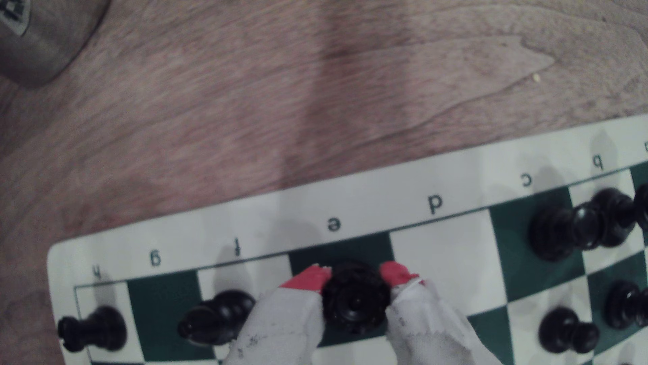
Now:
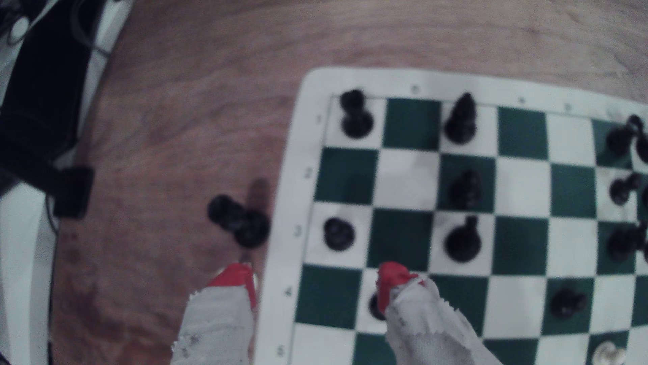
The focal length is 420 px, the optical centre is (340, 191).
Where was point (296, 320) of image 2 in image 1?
out of view
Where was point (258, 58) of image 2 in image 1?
[12, 236]
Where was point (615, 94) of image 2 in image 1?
[535, 125]
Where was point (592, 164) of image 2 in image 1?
[496, 300]
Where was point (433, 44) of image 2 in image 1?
[167, 156]
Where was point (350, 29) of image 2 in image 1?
[72, 166]
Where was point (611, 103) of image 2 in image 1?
[528, 154]
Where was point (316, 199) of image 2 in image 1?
out of view
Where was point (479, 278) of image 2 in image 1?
out of view
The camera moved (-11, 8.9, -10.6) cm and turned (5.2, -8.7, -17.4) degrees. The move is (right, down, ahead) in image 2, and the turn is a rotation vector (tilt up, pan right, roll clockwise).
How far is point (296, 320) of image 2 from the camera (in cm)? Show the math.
Match in image 1: out of view, so can't triangulate
Depth by eye ≈ 23.6 cm
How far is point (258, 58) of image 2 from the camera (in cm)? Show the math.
Match in image 1: (12, 236)
Lens distortion: too large to triangulate
Depth by eye ≈ 30.2 cm
